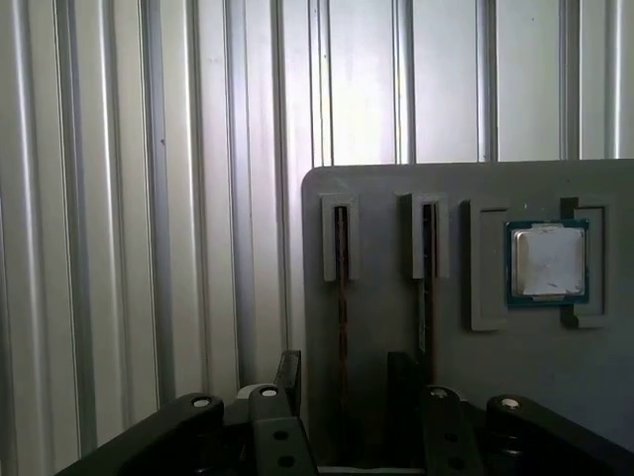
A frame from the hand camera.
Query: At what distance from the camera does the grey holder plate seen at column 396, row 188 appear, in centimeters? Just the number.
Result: 17.7
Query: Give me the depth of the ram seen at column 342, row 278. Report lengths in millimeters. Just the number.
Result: 173
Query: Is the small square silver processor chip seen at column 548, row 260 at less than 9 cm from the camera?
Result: no
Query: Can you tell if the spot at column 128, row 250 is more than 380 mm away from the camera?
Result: no
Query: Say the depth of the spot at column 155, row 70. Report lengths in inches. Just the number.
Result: 7.2
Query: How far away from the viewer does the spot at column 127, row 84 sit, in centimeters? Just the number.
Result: 18.3
